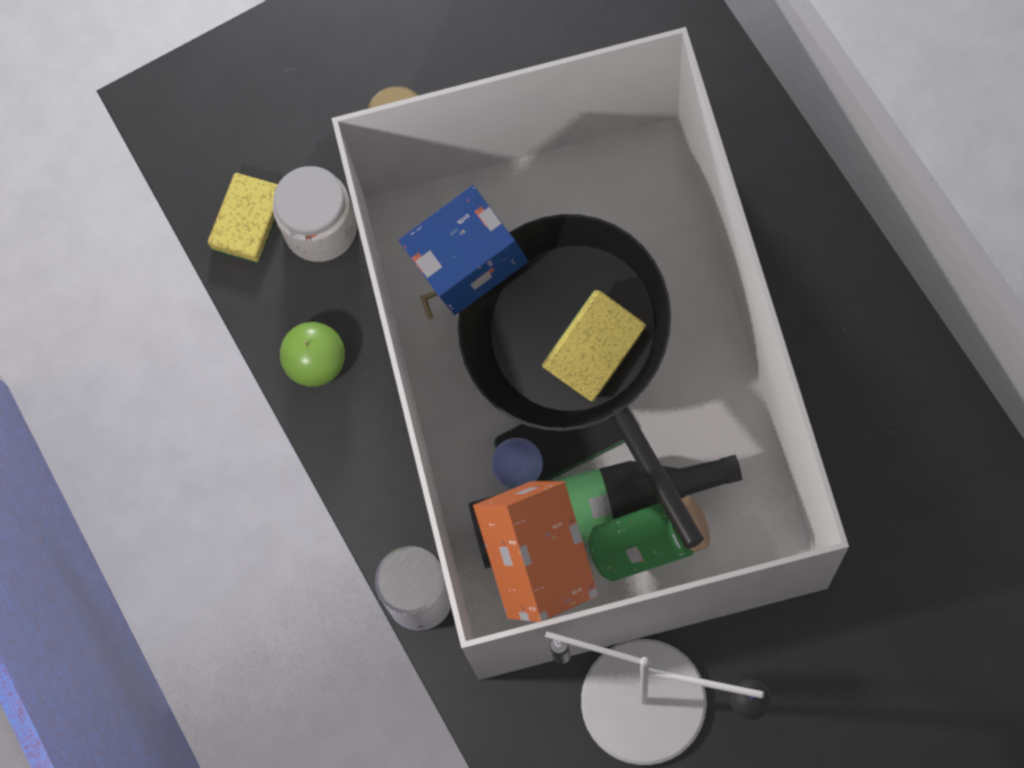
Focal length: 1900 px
Find out if the box at (x=463, y=250) is farther than 1 m from the camera

Yes

Estimate depth: the pan at (x=541, y=316). Answer in metres. Answer in a sentence.

The range from the camera to the pan at (x=541, y=316) is 2.12 m.

I'd like the distance from the camera to the battery at (x=560, y=651). Answer in metres. Answer in a sentence.

In this image, the depth of the battery at (x=560, y=651) is roughly 1.85 m.

The spot at (x=702, y=211) and the spot at (x=933, y=173): which is further from the camera? Answer in a sentence.

Of the spot at (x=702, y=211) and the spot at (x=933, y=173), the more distant from the viewpoint is the spot at (x=933, y=173).

What's the distance to the spot at (x=399, y=370) from the camera position in metres? Answer in a sentence.

Measured from the camera, the spot at (x=399, y=370) is 2.00 m away.

What's the range from the camera to the spot at (x=910, y=729) in metres? Answer in a sentence.

The distance from the camera to the spot at (x=910, y=729) is 2.06 m.

